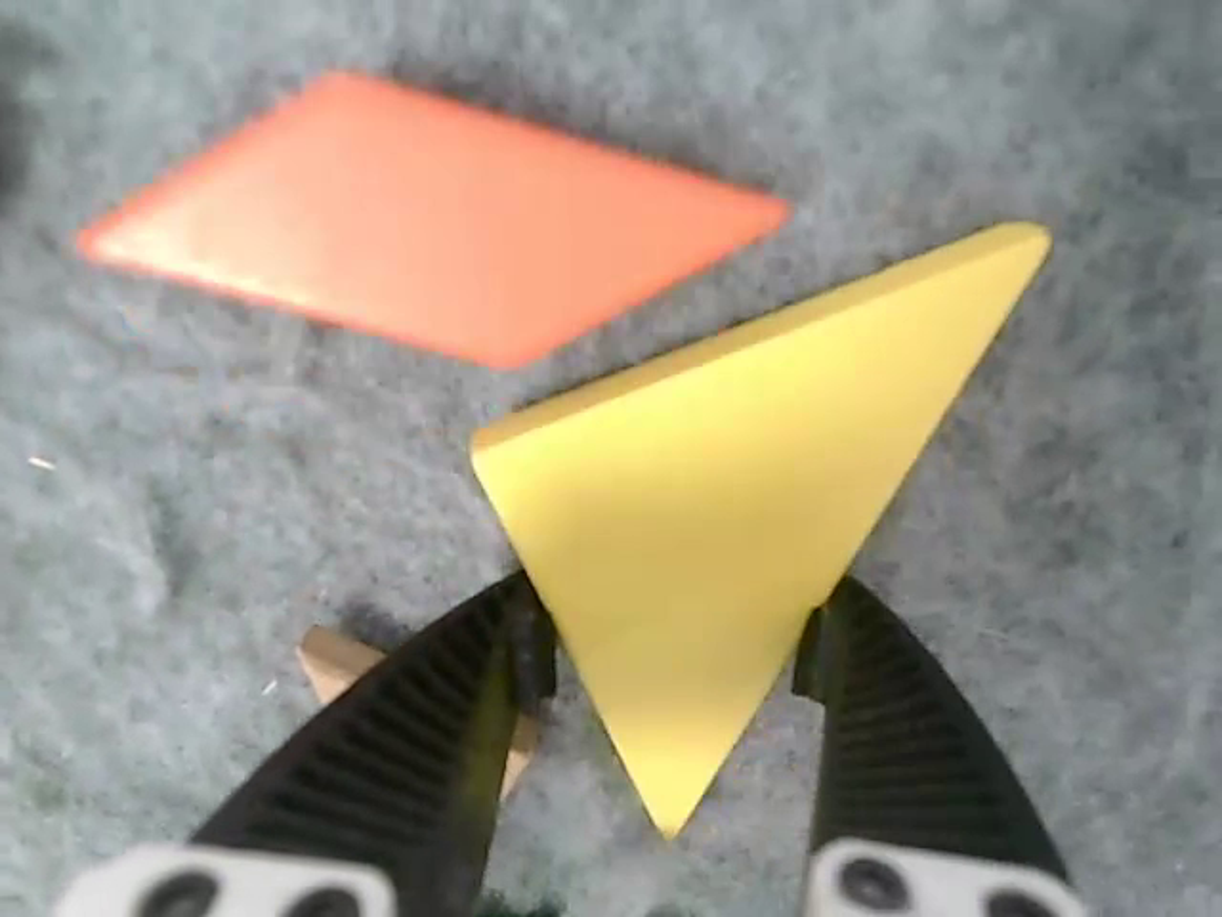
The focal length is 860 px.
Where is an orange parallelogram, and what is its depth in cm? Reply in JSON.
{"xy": [432, 239], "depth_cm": 9.3}
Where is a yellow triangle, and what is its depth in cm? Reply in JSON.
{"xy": [728, 516], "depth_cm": 10.9}
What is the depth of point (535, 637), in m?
0.110
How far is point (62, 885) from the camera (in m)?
0.144
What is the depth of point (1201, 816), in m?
0.138
